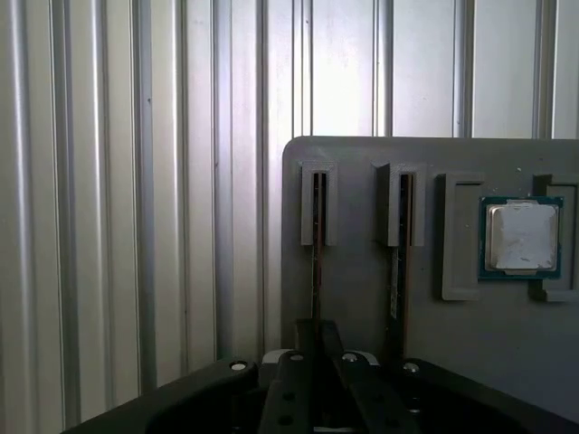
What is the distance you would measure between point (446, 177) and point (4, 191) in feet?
0.70

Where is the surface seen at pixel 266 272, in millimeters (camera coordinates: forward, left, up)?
(178, 12, -26)

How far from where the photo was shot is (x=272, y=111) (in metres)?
0.17

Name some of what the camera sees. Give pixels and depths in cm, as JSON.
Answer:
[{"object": "silver lid", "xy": [520, 237], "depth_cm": 15.6}, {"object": "ram", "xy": [317, 262], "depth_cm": 16.3}]

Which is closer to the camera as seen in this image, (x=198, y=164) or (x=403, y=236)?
(x=403, y=236)

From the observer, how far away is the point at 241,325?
180 millimetres

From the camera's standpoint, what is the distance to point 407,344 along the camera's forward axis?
0.555 ft

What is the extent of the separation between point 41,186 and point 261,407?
157 millimetres

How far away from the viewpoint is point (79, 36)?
0.17 m

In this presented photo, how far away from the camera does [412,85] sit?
0.17 m

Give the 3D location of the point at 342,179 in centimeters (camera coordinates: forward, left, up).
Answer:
(16.5, -2.4, 1.9)

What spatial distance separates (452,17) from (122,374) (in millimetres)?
242

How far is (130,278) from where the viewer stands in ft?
0.59

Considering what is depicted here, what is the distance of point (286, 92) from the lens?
173mm

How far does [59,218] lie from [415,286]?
179 mm

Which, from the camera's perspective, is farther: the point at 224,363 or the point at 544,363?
the point at 544,363

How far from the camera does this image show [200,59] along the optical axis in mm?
173

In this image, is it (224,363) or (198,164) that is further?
(198,164)
